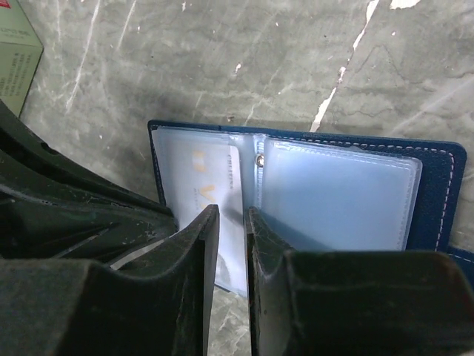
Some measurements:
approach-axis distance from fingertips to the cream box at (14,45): 0.136 meters
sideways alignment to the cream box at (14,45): left: 0.173 meters
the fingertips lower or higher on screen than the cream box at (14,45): lower
